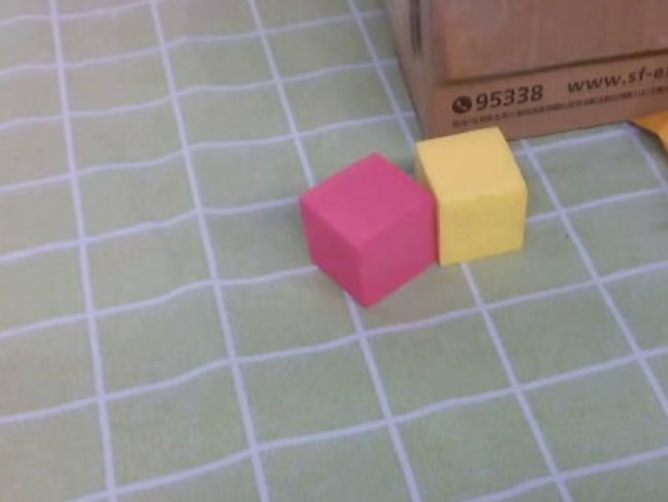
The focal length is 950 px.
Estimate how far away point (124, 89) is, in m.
0.46
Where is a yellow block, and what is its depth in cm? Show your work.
Location: (472, 174)
Edges: (461, 135), (486, 256)
Size in the image = √((486 − 461)² + (256 − 135)²) = 124 px
Actual size ≈ 4.9 cm
Distance = focal length × actual size / size in the image = 950 × 4.9 / 124 = 37.5 cm
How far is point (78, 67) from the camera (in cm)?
47.3
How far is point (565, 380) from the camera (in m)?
0.36
